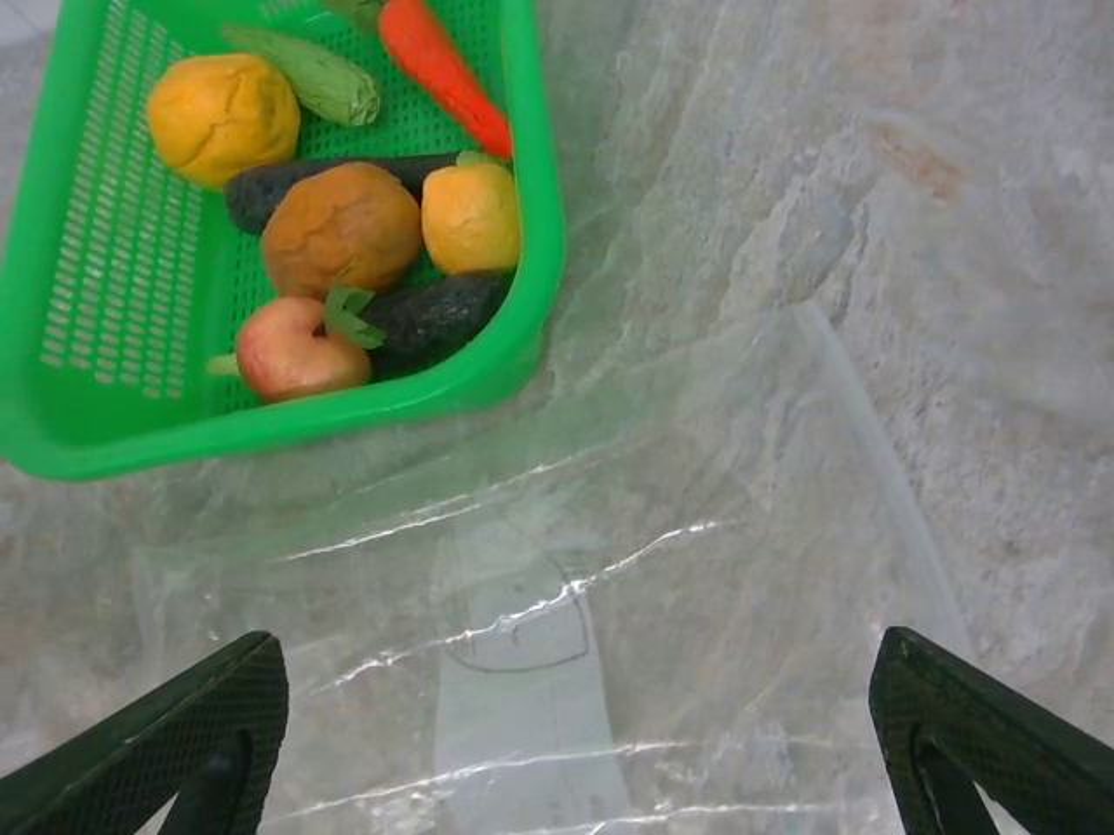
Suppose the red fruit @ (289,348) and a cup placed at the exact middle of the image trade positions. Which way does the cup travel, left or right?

left

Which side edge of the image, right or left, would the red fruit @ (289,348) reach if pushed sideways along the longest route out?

right

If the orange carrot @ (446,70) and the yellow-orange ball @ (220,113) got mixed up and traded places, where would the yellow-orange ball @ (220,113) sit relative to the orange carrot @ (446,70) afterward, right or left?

right

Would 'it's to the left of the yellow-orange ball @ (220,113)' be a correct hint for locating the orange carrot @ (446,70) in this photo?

no

